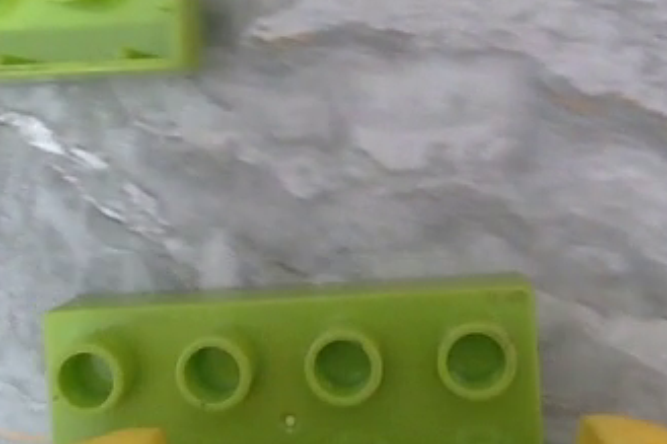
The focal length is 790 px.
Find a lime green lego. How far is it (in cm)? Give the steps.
Location: (301, 414)
Edge pixels: (51, 427), (539, 403)
Apparent size = √((539 - 51)² + (427 - 403)²) = 489 px
Physical size ≈ 6.0 cm
Distance = focal length · physical size / apparent size = 790 · 6.0 / 489 = 9.7 cm
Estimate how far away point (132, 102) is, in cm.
11.0
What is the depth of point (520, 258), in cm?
10.7
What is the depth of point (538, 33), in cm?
10.6
